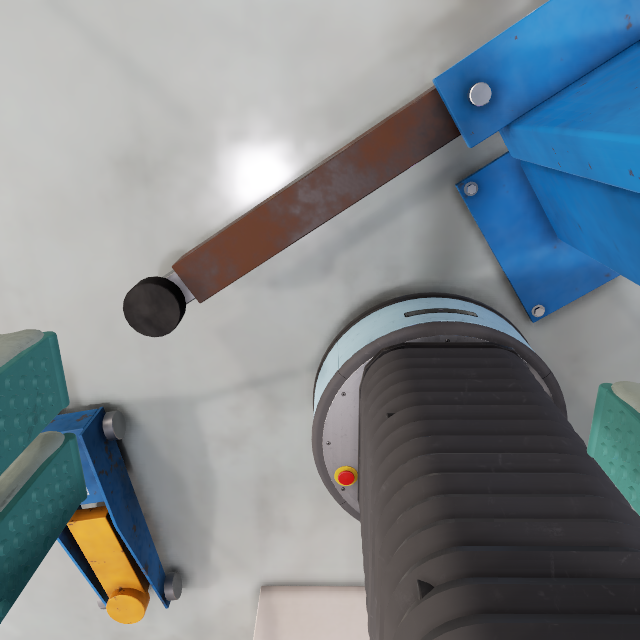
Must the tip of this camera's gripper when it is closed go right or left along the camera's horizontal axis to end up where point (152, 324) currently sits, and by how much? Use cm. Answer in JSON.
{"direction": "left", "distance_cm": 32.1}

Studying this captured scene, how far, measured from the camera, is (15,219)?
47.21 inches

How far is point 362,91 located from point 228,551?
3.933 ft

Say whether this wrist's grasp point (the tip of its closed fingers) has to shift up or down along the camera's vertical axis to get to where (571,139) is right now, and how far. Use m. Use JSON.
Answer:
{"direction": "up", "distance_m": 0.250}

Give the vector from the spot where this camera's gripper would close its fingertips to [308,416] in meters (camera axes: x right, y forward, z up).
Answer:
(-0.030, 1.229, -0.212)

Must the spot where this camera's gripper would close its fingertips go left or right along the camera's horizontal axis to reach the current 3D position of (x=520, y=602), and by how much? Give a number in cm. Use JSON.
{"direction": "right", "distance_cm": 17.6}

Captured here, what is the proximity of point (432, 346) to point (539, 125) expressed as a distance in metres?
0.401

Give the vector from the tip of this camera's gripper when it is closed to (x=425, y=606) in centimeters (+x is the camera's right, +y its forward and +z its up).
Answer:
(9.4, 38.1, -24.0)

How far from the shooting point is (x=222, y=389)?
133.7cm

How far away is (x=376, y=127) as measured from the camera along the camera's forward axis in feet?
3.191

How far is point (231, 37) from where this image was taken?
106.7 cm

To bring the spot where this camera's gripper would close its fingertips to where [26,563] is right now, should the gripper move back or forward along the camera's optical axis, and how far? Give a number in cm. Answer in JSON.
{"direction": "back", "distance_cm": 1.8}

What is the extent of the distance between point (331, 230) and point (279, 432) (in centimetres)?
51.7

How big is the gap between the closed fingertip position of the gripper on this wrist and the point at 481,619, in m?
0.441

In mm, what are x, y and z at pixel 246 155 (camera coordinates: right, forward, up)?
(-150, 1144, 336)

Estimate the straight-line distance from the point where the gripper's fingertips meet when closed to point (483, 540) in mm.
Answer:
512

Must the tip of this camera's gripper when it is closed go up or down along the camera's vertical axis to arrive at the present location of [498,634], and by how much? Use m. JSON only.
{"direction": "down", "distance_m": 0.238}

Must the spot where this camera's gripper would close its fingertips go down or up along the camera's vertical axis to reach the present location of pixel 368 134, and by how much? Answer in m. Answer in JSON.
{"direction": "up", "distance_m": 0.344}

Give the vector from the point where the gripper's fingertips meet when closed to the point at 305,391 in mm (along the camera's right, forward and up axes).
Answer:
(-37, 1205, -148)

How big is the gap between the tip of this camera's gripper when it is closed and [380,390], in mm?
807
